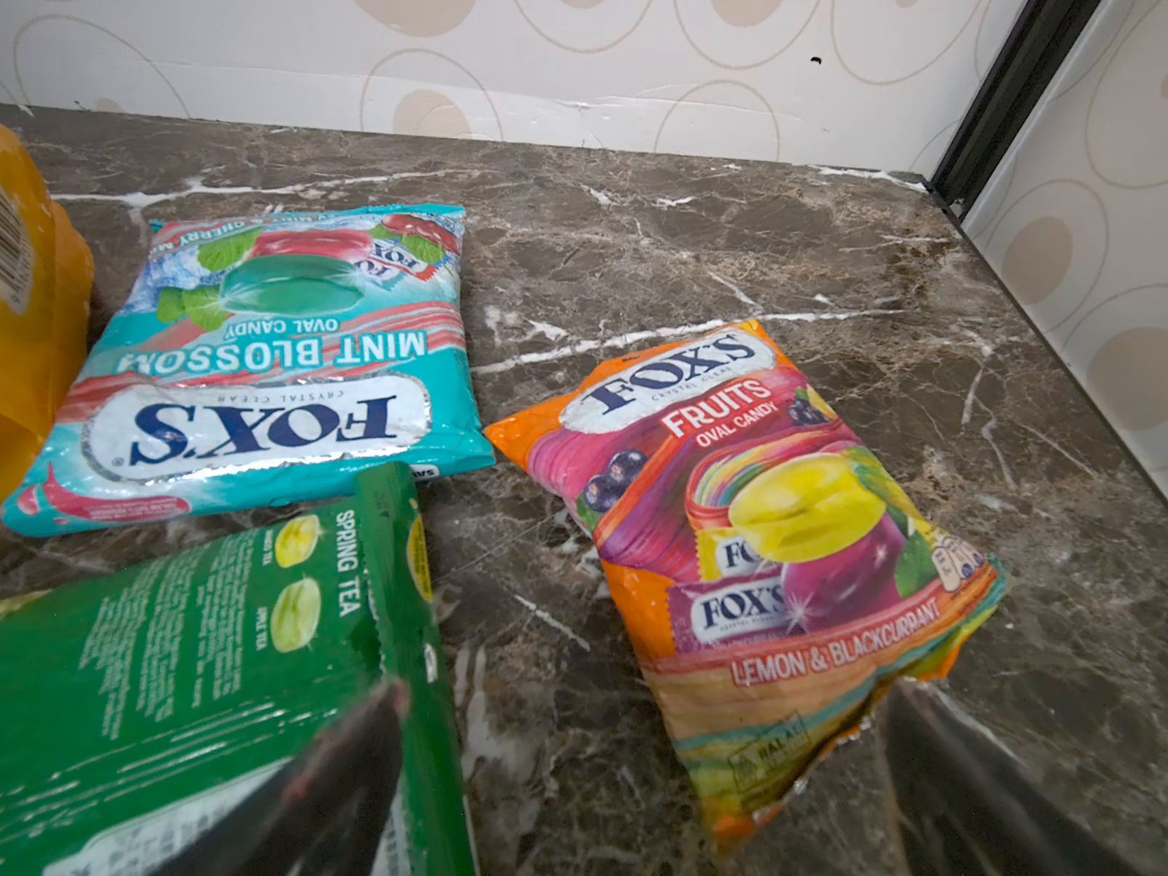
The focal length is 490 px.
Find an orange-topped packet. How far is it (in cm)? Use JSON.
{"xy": [790, 585], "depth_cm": 13.3}
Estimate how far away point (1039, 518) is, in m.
0.20
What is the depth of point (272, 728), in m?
0.11
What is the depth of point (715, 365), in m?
0.20
